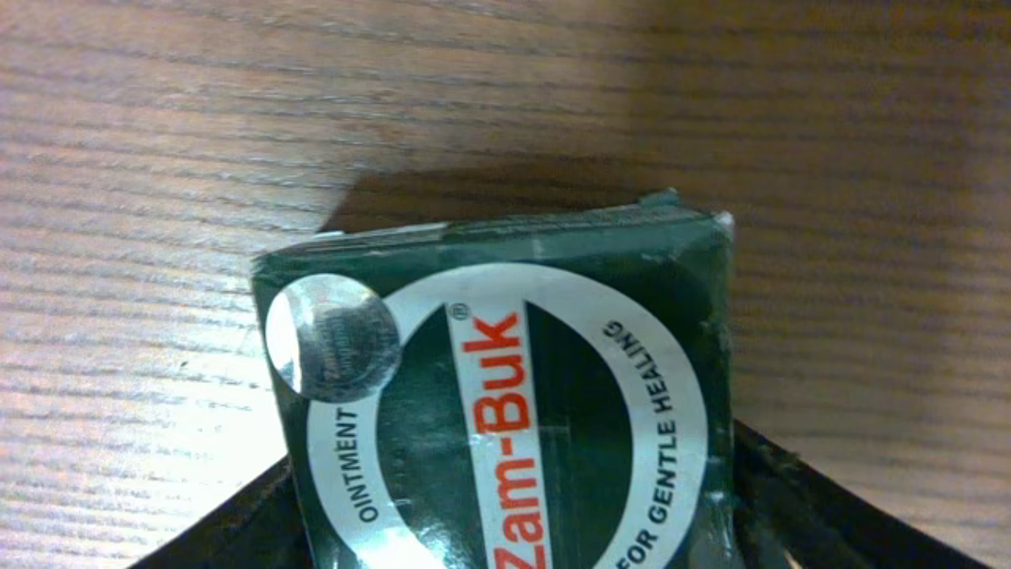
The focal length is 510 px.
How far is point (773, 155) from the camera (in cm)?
8.4
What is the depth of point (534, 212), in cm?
8.6
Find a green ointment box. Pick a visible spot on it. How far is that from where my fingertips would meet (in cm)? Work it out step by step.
Where the fingertips would meet: pixel (499, 470), depth: about 9.5 cm
Green ointment box: pixel (499, 350), depth: about 6.4 cm
Forward = object depth - fingertip depth = 6.4 - 9.5 = -3.1 cm
Right of the fingertips: about 0.0 cm
Down from the fingertips: about -2.6 cm
Total distance = sqrt(forward^2 + right^2 + down^2) = sqrt((-3.1)^2 + 0.0^2 + (-2.6)^2) = 4.0 cm
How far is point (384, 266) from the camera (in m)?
0.063
